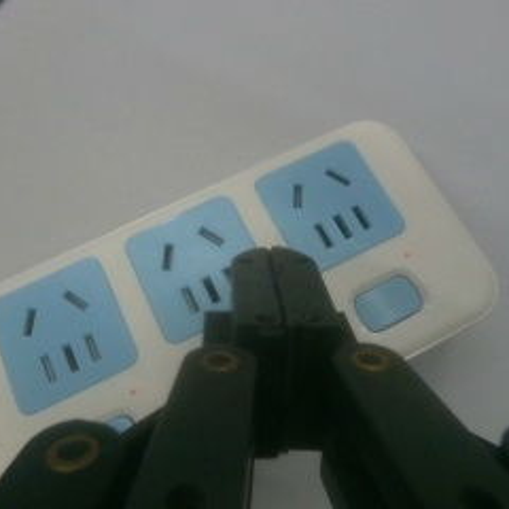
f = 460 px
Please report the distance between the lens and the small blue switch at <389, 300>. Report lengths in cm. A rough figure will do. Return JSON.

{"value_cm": 13}

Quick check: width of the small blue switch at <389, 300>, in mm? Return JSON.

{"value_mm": 11}

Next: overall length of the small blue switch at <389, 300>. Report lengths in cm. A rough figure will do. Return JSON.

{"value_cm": 2}

